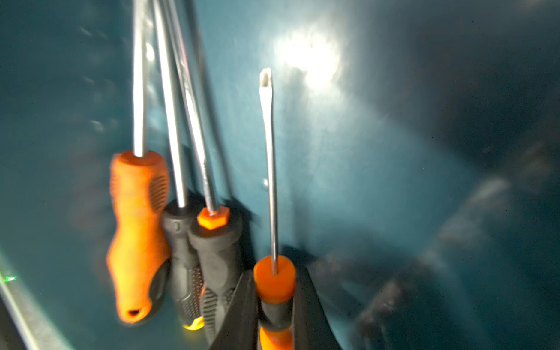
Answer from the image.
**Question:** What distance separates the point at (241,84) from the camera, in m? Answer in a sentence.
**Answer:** Along the camera's viewing axis, the point at (241,84) is 0.071 m out.

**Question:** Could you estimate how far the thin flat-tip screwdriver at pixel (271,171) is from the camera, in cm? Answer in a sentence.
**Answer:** The camera sees the thin flat-tip screwdriver at pixel (271,171) at a depth of 7.3 cm.

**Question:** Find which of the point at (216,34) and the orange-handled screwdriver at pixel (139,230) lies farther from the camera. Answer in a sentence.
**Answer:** From the camera's viewpoint, the farther of the point at (216,34) and the orange-handled screwdriver at pixel (139,230) is the orange-handled screwdriver at pixel (139,230).

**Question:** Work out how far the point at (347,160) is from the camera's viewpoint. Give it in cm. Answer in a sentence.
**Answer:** The z-distance from the camera to the point at (347,160) is 7.1 cm.

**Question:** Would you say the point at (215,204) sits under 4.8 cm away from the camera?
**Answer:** No.

